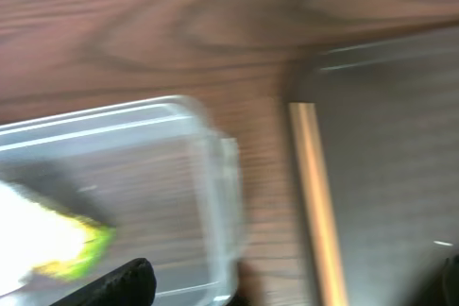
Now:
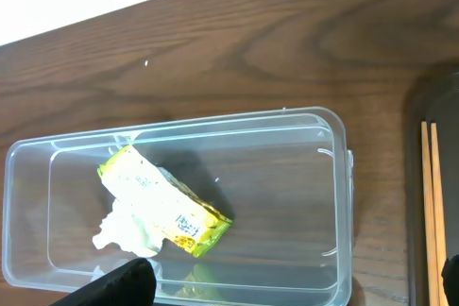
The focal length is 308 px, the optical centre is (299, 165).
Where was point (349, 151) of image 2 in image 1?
[230, 139]
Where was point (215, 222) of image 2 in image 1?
[95, 235]
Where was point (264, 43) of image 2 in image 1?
[124, 31]
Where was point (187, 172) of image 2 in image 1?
[49, 184]
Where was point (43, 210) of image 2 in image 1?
out of view
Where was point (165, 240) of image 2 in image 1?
[35, 268]
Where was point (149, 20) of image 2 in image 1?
out of view
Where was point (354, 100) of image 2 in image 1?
[229, 87]
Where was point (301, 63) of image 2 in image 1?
[169, 51]
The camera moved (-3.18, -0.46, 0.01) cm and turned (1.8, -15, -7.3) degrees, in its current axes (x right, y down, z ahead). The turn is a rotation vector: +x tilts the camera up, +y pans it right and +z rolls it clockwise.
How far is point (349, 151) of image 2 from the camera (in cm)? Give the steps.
Same point in image 1: (230, 139)
Lens distortion: small
With the camera's turn undone = (230, 139) rotated by (-1.8, 15, 7.3) degrees = (315, 146)
Parallax in x = 315 - 349 = -34 px
Pixels from centre = 315 - 299 = 16 px
Depth = (focal length * move right - pixels from centre * move ahead) / parallax = (308 * (-3.18) - 16 * 0.01) / (-34) = (-979.44 - 0.16) / (-34) = -979.6 / (-34) = 28.8 cm
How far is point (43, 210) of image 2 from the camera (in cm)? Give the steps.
Same point in image 1: out of view, so can't triangulate
Depth by eye ~ 30.5 cm
